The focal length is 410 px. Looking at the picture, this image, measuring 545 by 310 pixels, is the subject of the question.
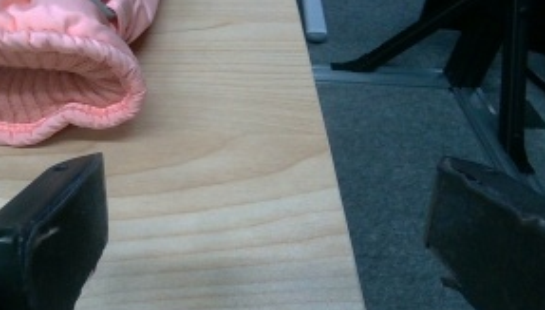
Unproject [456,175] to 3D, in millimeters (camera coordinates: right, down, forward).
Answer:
(37, 4, 88)

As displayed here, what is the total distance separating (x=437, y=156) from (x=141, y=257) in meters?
1.05

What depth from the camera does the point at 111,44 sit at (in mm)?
136

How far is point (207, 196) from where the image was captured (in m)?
0.15

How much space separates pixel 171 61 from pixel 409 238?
31.16 inches

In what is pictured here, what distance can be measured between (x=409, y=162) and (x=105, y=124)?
38.60 inches

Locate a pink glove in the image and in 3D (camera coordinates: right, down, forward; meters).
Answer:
[2,75], at (-0.102, -0.030, 0.145)

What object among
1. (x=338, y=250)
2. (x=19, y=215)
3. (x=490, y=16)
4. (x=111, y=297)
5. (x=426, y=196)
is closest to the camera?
(x=19, y=215)

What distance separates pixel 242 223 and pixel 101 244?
0.209 feet

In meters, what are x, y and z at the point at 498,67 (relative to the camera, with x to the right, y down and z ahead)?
(0.670, -0.261, 1.318)

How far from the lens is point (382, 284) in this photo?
2.673ft

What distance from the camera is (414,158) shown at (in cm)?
106.3

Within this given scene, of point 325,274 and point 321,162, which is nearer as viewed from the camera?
point 325,274

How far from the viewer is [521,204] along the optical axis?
0.07 metres

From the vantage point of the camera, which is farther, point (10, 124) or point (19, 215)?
point (10, 124)

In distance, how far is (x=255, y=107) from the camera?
0.623 ft

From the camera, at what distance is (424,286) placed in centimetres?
82.1

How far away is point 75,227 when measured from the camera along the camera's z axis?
7.4 centimetres
